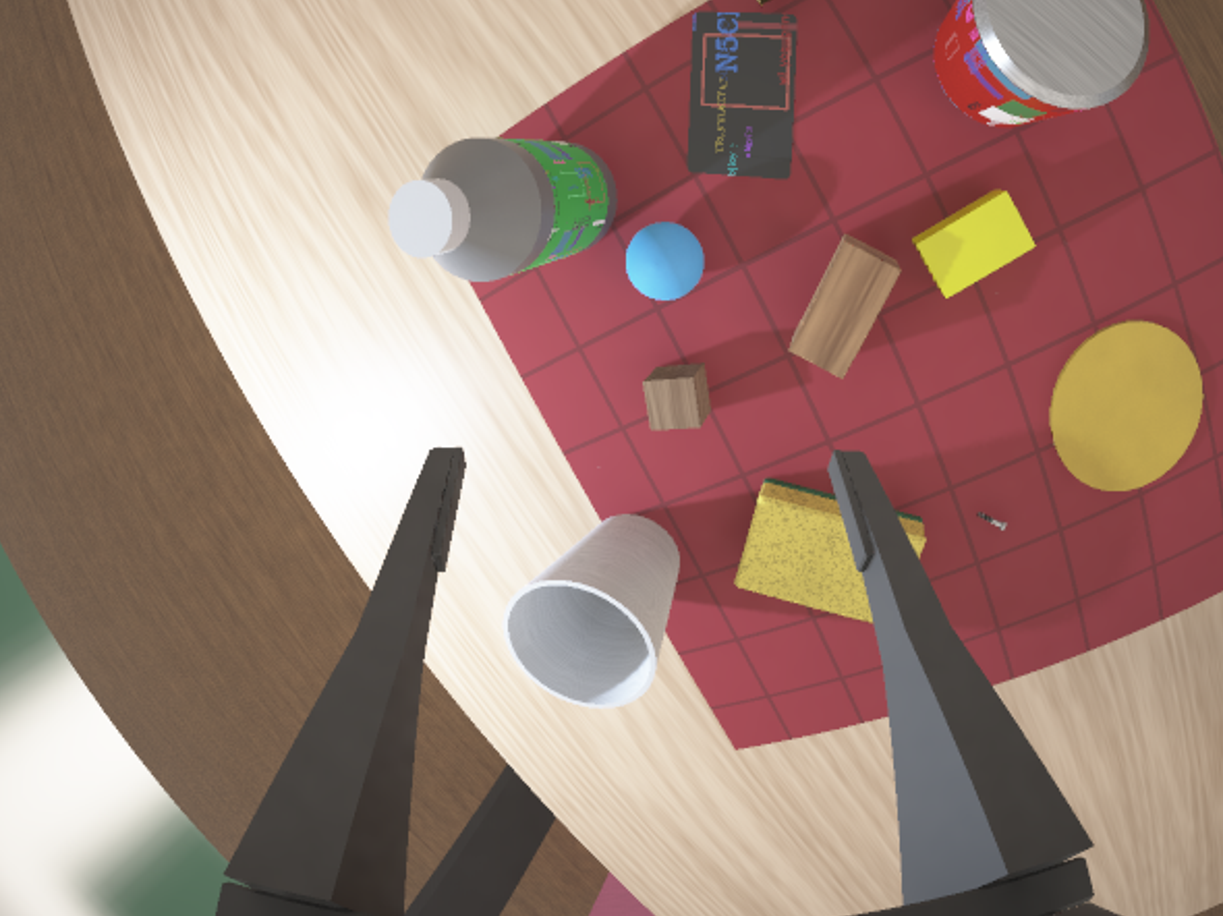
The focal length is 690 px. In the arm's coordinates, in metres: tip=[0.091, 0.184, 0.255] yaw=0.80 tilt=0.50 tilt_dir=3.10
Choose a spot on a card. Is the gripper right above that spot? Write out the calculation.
Card: at (743, 94)
Where the gripper would land: (788, 261)
Error right in the image ~ -0.027 m
Error up in the image ~ 0.085 m
Image right, in the arm's axes = (cos(yaw), sin(yaw)) = (cos(0.80), sin(0.80)) = (0.697, 0.717)
Image up, in the arm's axes = (-sin(yaw), cos(yaw)) = (-0.717, 0.697)
Move = error right * image right + error up * image up = -0.027 * (0.697, 0.717) + 0.085 * (-0.717, 0.697) = (-0.080, 0.040) m
New position = tip + move = (0.091, 0.184) + (-0.080, 0.040) = (0.011, 0.224) m
Length of the move = sqrt((-0.080)**2 + 0.040**2) = 0.089 m
Lined up (within 0.02 m)? 0.089 >= 0.02, so no
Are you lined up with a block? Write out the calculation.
Block: at (844, 305)
Where the gripper would land: (788, 261)
Error right in the image ~ 0.030 m
Error up in the image ~ -0.012 m
Image right, in the arm's axes = (cos(yaw), sin(yaw)) = (cos(0.80), sin(0.80)) = (0.697, 0.717)
Image up, in the arm's axes = (-sin(yaw), cos(yaw)) = (-0.717, 0.697)
Move = error right * image right + error up * image up = 0.030 * (0.697, 0.717) + (-0.012) * (-0.717, 0.697) = (0.030, 0.013) m
New position = tip + move = (0.091, 0.184) + (0.030, 0.013) = (0.121, 0.197) m
Length of the move = sqrt(0.030**2 + 0.013**2) = 0.033 m
Lined up (within 0.02 m)? 0.033 >= 0.02, so no
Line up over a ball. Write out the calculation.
Ball: at (664, 260)
Where the gripper would land: (788, 261)
Error right in the image ~ -0.056 m
Error up in the image ~ 0.002 m
Image right, in the arm's axes = (cos(yaw), sin(yaw)) = (cos(0.80), sin(0.80)) = (0.697, 0.717)
Image up, in the arm's axes = (-sin(yaw), cos(yaw)) = (-0.717, 0.697)
Move = error right * image right + error up * image up = -0.056 * (0.697, 0.717) + 0.002 * (-0.717, 0.697) = (-0.040, -0.039) m
New position = tip + move = (0.091, 0.184) + (-0.040, -0.039) = (0.051, 0.145) m
Length of the move = sqrt((-0.040)**2 + (-0.039)**2) = 0.056 m
Lined up before moving (within 0.02 m)? 0.056 >= 0.02, so no
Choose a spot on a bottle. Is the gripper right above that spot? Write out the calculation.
Bottle: at (504, 206)
Where the gripper would land: (788, 261)
Error right in the image ~ -0.104 m
Error up in the image ~ 0.031 m
Image right, in the arm's axes = (cos(yaw), sin(yaw)) = (cos(0.80), sin(0.80)) = (0.697, 0.717)
Image up, in the arm's axes = (-sin(yaw), cos(yaw)) = (-0.717, 0.697)
Move = error right * image right + error up * image up = -0.104 * (0.697, 0.717) + 0.031 * (-0.717, 0.697) = (-0.095, -0.053) m
New position = tip + move = (0.091, 0.184) + (-0.095, -0.053) = (-0.004, 0.131) m
Length of the move = sqrt((-0.095)**2 + (-0.053)**2) = 0.109 m
Lined up (within 0.02 m)? 0.109 >= 0.02, so no
